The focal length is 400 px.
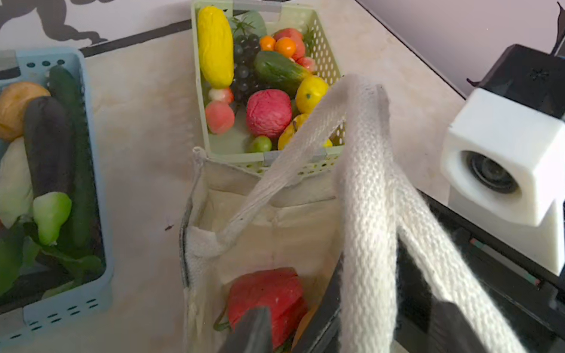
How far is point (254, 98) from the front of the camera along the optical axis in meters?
0.565

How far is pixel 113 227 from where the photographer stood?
50.7 centimetres

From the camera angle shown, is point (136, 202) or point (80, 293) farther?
point (136, 202)

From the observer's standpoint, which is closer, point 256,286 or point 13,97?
point 256,286

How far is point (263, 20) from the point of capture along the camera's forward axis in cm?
65.8

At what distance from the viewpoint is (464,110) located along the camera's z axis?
0.118 m

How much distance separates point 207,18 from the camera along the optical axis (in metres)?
0.580

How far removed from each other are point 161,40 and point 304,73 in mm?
248

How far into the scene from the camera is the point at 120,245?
49.8cm

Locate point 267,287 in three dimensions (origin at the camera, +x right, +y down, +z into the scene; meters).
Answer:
(-0.010, 0.095, 0.415)

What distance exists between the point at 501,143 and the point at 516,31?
70.7 centimetres

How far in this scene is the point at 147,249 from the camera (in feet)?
1.643

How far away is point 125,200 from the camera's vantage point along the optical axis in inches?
20.70

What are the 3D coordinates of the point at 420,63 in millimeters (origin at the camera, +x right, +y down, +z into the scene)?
(287, -219, 772)

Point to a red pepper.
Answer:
(266, 300)

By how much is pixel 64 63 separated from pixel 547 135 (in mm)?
554

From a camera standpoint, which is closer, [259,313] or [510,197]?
[259,313]

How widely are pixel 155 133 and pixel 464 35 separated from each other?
0.606 metres
